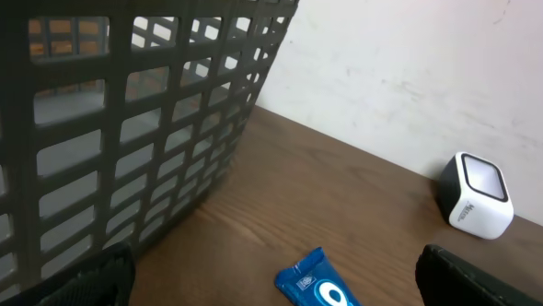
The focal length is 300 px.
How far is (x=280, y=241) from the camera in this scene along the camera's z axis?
0.34 meters

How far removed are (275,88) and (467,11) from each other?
13.61 inches

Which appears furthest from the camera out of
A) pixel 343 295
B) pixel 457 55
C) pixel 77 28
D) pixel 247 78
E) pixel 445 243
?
pixel 457 55

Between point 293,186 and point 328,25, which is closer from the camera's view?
point 293,186

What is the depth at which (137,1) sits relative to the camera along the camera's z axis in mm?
105

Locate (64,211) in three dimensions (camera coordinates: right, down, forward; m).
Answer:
(-0.092, 0.026, 0.132)

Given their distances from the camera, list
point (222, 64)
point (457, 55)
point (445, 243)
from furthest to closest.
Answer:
1. point (457, 55)
2. point (445, 243)
3. point (222, 64)

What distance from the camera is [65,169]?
0.12 m

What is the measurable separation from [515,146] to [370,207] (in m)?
0.32

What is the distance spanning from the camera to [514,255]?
1.512 feet

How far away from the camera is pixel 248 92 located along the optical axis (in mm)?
259

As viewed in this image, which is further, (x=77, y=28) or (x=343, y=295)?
(x=77, y=28)

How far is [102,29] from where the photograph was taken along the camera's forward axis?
363mm

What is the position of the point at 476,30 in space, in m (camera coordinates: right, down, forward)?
(0.328, -0.195, 0.472)

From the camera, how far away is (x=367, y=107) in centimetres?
57.5

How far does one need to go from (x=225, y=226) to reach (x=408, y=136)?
419 mm

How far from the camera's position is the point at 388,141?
0.59m

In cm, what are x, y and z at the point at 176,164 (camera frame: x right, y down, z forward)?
(-6.7, 0.8, 21.2)

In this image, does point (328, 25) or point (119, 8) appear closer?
point (119, 8)

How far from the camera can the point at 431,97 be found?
53.4 centimetres

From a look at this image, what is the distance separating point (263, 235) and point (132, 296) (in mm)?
143

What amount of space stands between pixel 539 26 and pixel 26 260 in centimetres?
64.9

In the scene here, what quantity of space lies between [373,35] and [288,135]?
22.9cm
